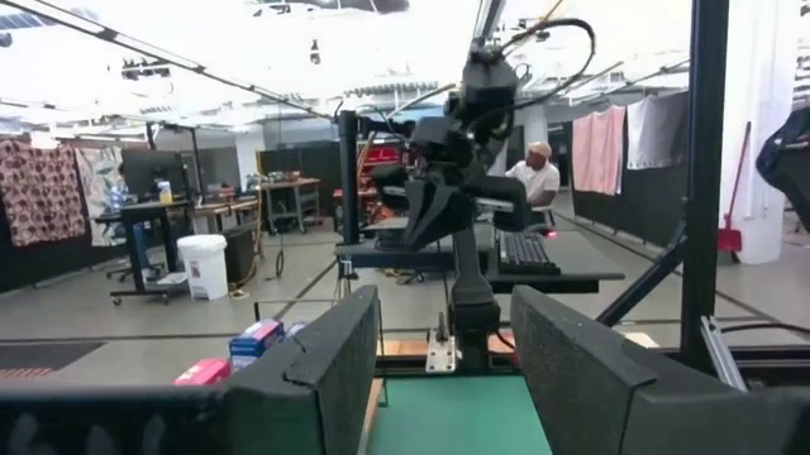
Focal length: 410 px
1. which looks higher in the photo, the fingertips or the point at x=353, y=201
the point at x=353, y=201
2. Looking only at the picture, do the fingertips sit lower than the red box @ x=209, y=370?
no
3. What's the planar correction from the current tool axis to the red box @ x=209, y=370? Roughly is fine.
23 centimeters to the left / 24 centimeters down
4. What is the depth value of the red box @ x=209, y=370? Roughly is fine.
45 centimeters
